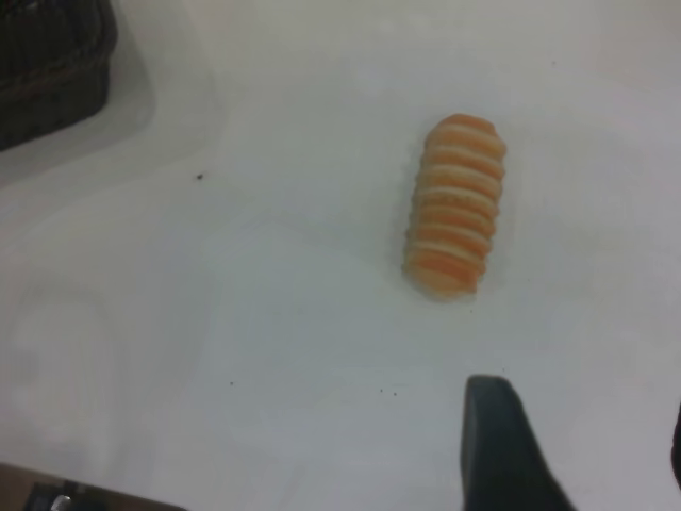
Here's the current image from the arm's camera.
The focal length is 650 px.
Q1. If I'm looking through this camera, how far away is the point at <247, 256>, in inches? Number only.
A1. 20

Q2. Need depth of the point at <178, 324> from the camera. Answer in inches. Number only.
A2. 20

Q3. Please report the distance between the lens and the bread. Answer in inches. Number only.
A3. 19

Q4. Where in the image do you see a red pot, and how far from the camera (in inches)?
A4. No red pot in view.

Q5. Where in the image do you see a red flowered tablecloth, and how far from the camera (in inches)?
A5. Red flowered tablecloth not found.

